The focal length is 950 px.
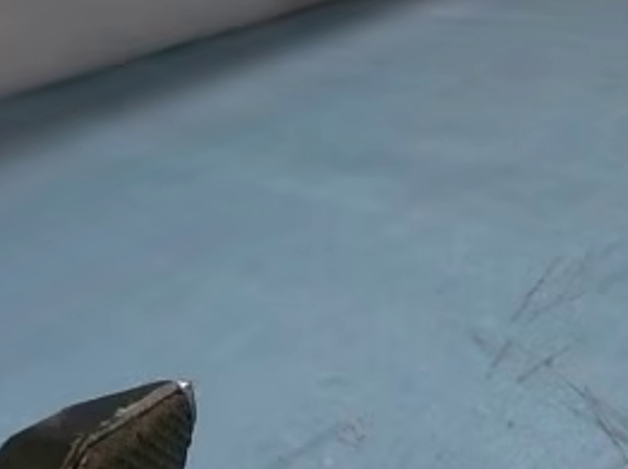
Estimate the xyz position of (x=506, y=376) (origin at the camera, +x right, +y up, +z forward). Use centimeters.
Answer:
(5.1, -3.8, 24.6)

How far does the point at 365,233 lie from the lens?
350mm

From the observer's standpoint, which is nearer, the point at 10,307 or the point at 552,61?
the point at 10,307

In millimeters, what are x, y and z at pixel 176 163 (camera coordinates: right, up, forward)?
(-62, 32, 457)

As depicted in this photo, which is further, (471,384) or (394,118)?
(394,118)

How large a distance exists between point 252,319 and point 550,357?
96mm

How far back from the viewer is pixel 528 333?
266 millimetres

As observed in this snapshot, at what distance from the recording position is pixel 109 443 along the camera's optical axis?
0.085 m

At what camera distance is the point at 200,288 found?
12.87 inches

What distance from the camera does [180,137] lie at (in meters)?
0.497

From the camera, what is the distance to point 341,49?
634 mm

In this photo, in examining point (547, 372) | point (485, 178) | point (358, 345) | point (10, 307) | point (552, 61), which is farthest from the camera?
point (552, 61)

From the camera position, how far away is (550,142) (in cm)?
41.4

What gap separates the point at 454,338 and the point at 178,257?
124mm

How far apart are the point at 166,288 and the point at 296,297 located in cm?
4.9

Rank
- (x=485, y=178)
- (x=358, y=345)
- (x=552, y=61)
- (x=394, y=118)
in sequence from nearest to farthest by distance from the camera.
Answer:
1. (x=358, y=345)
2. (x=485, y=178)
3. (x=394, y=118)
4. (x=552, y=61)

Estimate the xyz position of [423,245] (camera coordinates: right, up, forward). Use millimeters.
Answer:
(39, -4, 333)

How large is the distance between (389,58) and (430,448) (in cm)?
40.2

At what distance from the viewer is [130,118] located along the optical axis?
0.545 meters

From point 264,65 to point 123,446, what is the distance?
21.51 inches

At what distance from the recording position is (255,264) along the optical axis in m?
0.339

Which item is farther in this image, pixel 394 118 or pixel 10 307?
pixel 394 118

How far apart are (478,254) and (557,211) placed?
4.5 cm
